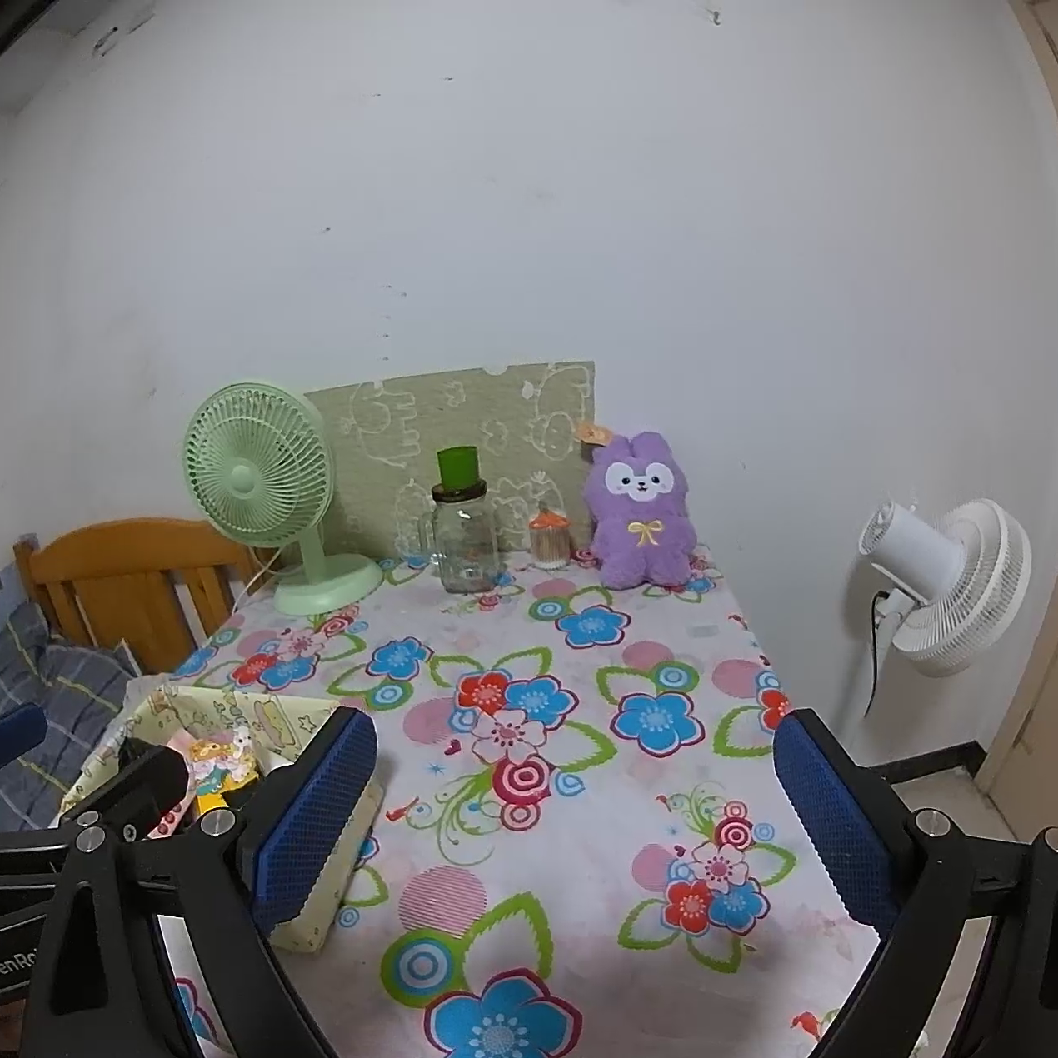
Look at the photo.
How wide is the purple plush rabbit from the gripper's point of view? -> 4.8 inches wide.
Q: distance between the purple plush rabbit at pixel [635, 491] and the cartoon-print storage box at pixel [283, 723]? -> About 19.4 inches apart.
